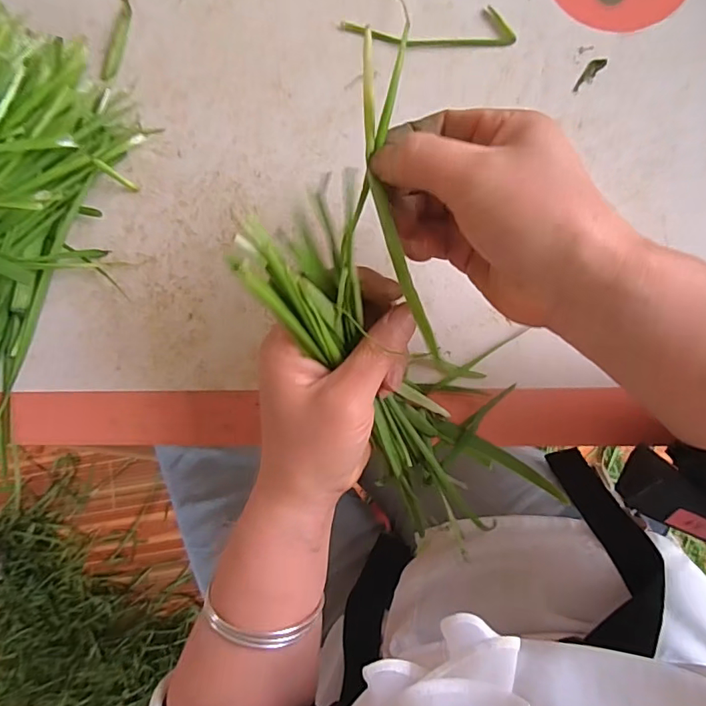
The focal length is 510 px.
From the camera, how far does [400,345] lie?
0.25 metres

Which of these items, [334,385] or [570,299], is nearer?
[570,299]

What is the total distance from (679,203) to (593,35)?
0.12m

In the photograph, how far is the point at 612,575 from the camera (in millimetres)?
317

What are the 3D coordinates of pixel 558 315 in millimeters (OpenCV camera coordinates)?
(89, -15, 210)

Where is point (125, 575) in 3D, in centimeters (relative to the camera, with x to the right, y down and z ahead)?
(-46.9, 47.2, 109.0)

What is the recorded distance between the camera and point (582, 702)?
0.598ft

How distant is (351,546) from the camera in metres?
0.47

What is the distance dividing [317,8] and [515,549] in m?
0.40

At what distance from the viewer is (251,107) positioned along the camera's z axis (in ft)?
1.16

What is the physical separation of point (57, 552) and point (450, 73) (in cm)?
117.6

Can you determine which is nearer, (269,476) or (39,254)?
(269,476)

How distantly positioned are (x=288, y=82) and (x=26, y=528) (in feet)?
3.69

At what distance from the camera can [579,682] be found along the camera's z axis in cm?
19.2

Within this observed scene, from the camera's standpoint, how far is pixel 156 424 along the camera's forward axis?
12.93 inches

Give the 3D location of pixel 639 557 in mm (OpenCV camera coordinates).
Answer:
(199, 143, 324)

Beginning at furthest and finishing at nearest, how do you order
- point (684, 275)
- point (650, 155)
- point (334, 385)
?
point (650, 155) > point (334, 385) > point (684, 275)

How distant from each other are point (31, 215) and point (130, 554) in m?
0.94

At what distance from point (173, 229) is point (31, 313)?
106mm

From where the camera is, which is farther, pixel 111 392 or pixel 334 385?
pixel 111 392

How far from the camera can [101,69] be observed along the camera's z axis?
375 mm

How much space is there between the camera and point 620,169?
297 millimetres

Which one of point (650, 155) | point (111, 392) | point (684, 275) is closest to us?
point (684, 275)
